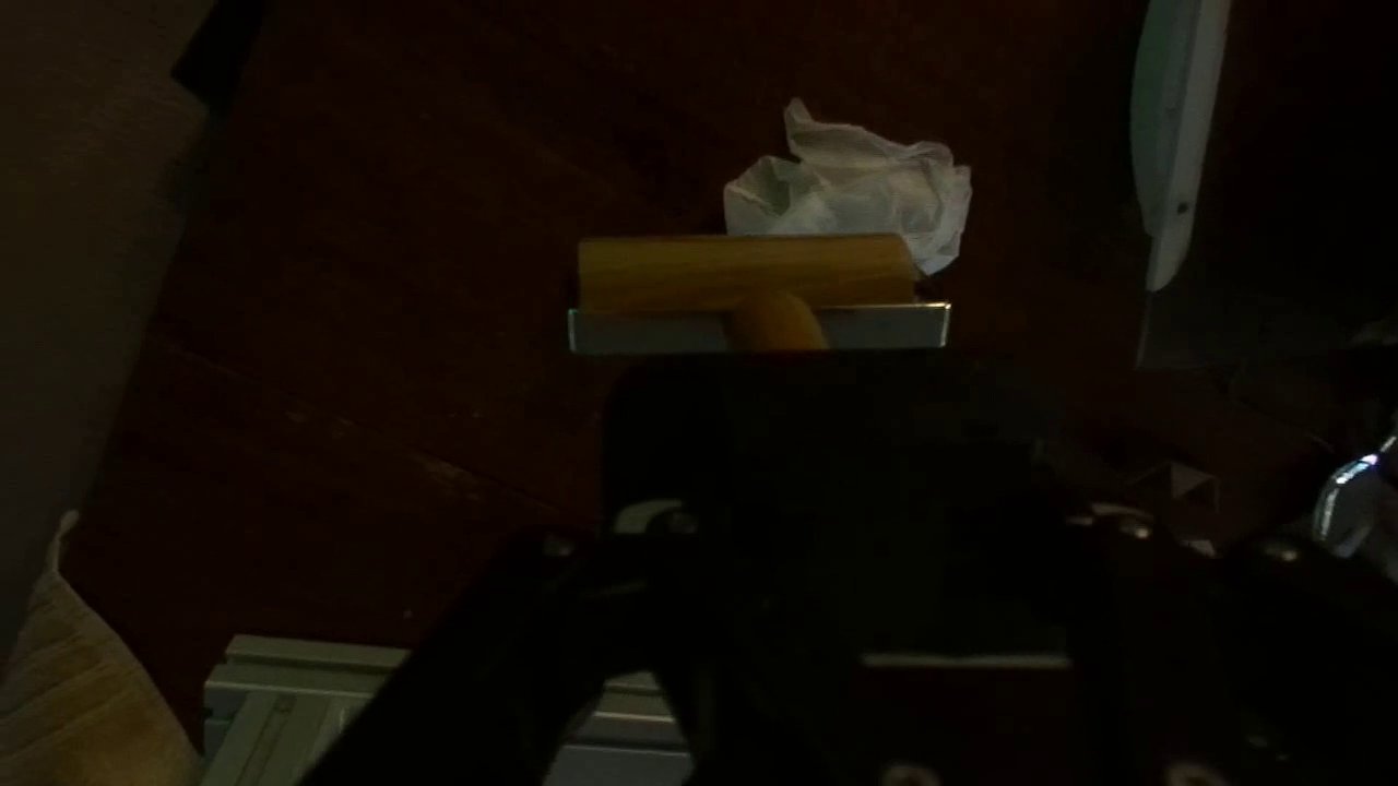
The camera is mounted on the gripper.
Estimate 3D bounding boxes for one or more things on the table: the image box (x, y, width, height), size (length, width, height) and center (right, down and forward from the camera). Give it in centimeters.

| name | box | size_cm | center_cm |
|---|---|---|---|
| crumpled white tissue | [724, 98, 247, 177] | [11.6, 6.0, 1.8] | [7.4, -9.4, 37.2] |

